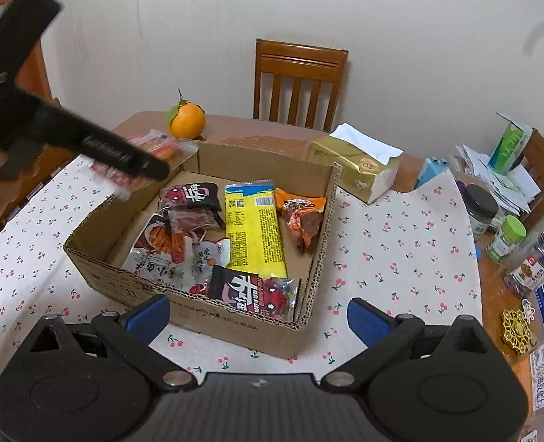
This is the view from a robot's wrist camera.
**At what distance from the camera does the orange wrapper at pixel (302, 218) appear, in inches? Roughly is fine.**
13

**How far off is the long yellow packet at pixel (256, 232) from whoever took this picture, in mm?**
326

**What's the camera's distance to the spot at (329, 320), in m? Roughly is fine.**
0.28

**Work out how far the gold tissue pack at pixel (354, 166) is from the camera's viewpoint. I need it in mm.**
415

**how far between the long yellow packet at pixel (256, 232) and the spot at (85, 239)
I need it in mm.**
202

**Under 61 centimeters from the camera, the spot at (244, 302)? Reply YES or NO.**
YES

